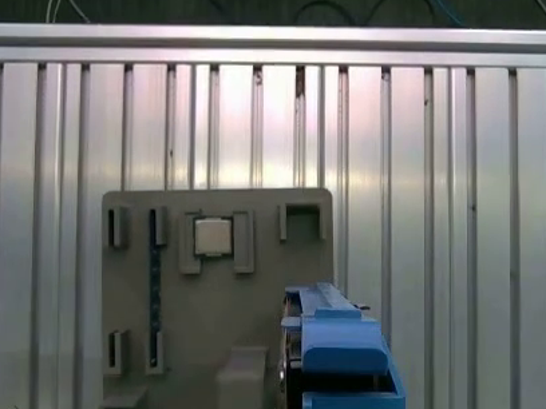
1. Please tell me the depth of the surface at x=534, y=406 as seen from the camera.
Maybe 46.7 cm.
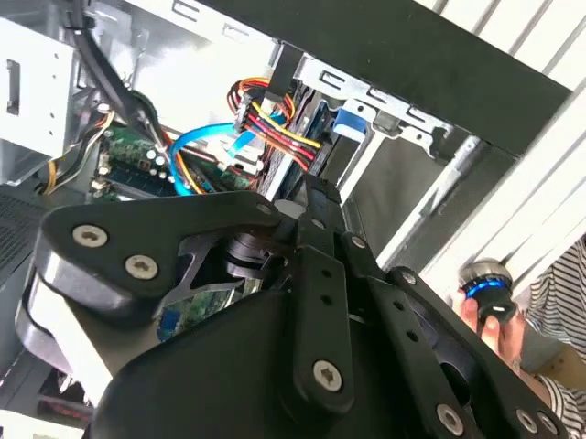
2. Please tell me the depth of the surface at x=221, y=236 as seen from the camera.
Maybe 9.9 cm.
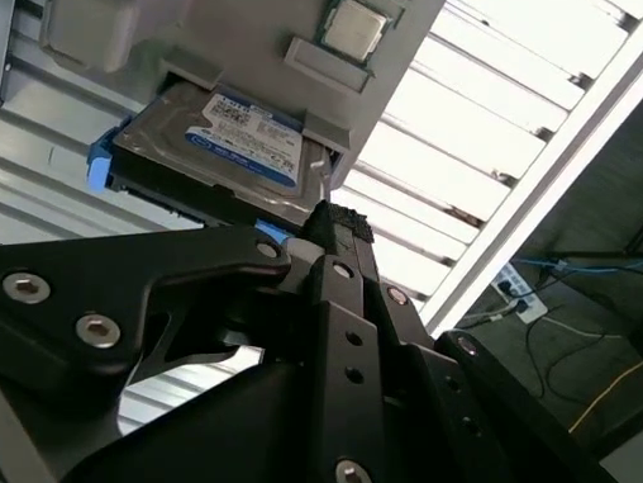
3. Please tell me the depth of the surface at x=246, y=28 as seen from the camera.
Maybe 32.1 cm.
